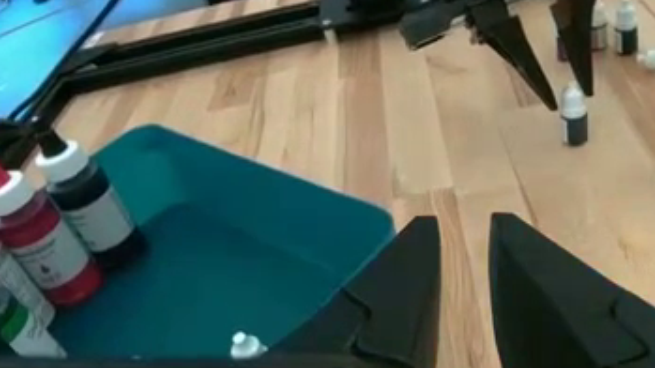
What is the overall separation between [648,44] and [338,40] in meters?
0.318

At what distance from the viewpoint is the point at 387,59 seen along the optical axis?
596 millimetres

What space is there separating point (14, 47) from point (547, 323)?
13.665 ft

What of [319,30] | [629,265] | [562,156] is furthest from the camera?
[319,30]

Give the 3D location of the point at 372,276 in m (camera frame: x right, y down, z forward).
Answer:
(0.006, 0.012, 0.080)

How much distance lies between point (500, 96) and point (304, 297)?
237mm

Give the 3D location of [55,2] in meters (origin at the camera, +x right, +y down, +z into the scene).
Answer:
(-1.759, -1.192, 4.154)

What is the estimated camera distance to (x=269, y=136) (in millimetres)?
544

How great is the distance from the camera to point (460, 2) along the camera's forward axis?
1.258 feet

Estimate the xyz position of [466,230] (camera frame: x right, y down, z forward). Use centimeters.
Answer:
(9.0, 2.9, 38.5)

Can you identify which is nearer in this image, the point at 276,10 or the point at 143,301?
the point at 143,301

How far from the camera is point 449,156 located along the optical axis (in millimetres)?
448

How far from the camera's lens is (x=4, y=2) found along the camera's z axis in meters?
4.316

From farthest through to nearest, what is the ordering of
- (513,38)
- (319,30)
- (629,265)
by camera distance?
(319,30) > (513,38) > (629,265)

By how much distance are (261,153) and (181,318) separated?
0.171 meters

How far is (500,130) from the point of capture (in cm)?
45.4

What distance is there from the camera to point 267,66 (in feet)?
2.154

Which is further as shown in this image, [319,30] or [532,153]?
[319,30]

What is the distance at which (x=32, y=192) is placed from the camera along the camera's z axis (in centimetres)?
39.9

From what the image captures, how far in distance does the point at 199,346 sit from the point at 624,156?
29.7 centimetres

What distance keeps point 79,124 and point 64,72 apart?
10.8 centimetres

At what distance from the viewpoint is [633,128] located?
411 millimetres

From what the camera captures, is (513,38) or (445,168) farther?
(445,168)
